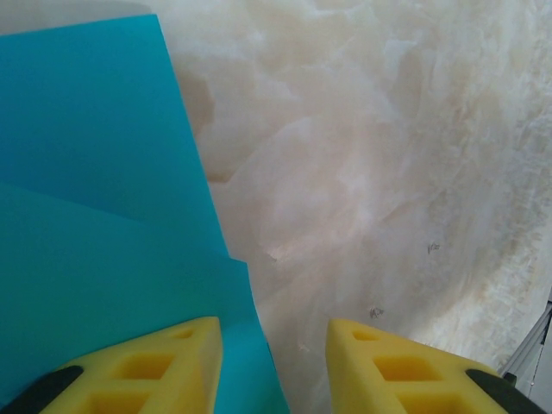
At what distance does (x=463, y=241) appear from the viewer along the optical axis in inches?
8.22

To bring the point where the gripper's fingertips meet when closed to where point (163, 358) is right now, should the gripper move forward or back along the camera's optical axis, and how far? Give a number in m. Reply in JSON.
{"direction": "back", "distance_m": 0.023}

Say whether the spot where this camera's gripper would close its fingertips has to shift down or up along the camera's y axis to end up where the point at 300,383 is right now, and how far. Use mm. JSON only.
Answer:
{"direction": "down", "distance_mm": 32}

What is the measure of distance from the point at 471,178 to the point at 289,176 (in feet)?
0.47

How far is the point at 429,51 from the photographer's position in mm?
134

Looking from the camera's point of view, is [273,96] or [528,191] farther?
[528,191]

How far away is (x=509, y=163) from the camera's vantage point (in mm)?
233

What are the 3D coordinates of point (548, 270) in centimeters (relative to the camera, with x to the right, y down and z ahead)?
(37.4, 8.1, 45.1)

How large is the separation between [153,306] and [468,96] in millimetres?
173

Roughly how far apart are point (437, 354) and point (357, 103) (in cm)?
7.9

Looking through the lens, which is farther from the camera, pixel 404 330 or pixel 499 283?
pixel 499 283

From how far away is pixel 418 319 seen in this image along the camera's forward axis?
191 mm

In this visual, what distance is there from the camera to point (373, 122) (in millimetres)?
120

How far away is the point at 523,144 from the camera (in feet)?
0.80

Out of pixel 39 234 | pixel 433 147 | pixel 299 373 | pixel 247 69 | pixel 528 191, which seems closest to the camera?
pixel 39 234

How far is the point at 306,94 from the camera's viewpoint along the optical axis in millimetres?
97

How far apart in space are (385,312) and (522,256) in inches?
9.89

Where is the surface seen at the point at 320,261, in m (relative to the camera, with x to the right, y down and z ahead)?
(0.018, 0.018, 0.119)

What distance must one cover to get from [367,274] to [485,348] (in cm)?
25.4

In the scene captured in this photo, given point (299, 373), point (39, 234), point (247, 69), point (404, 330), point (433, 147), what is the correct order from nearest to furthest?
point (39, 234)
point (247, 69)
point (299, 373)
point (433, 147)
point (404, 330)

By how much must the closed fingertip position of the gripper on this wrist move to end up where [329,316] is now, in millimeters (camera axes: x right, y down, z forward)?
(22, 7, 37)

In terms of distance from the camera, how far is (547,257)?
41.8 cm

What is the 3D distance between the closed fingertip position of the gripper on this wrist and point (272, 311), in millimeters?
15

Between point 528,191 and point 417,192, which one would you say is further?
point 528,191

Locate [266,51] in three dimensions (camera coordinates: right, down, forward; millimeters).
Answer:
(-1, -40, 85)

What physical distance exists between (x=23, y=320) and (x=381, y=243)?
12.4 centimetres

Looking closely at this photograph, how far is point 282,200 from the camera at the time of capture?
10.0 centimetres
